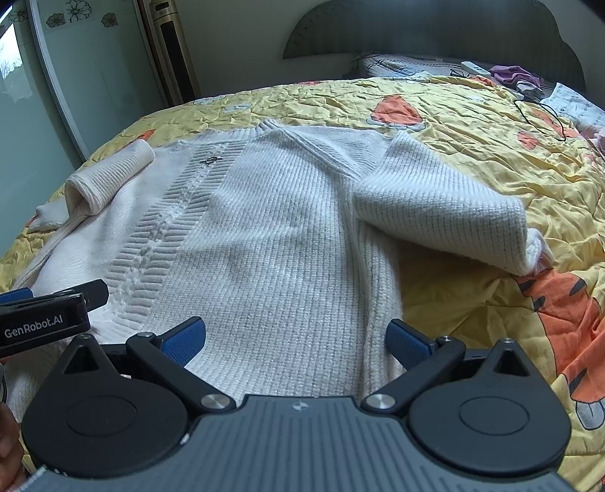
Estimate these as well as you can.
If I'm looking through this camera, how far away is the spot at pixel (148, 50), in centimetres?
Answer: The spot at pixel (148, 50) sits about 112.8 cm away.
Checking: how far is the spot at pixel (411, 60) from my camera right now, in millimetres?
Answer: Depth: 954 mm.
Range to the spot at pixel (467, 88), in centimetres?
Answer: Depth: 56.6 cm.
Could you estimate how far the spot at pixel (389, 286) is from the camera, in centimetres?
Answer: The depth is 16.8 cm.
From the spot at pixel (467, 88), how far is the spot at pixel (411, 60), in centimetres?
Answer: Around 55.9 cm, point to point.
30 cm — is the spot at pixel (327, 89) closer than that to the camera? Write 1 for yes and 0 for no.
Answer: 0
